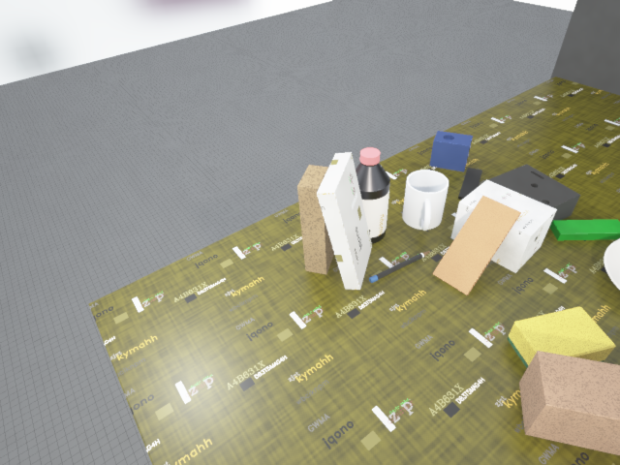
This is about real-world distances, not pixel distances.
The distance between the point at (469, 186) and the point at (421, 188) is 0.120 meters.
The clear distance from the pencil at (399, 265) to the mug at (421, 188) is 0.034 meters.
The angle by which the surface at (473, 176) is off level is 0 degrees.
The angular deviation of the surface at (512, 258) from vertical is 0 degrees.
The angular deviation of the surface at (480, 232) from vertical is 49 degrees.
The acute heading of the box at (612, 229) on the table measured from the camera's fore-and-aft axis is 85 degrees.
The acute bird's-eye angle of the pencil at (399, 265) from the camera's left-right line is 29 degrees.
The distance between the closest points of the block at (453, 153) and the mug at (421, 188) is 0.137 meters.
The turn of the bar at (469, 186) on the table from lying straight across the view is 65 degrees.
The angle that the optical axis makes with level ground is 42 degrees.
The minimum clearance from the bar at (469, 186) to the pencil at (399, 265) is 0.161 meters.
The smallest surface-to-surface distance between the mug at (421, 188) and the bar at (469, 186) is 0.057 meters.
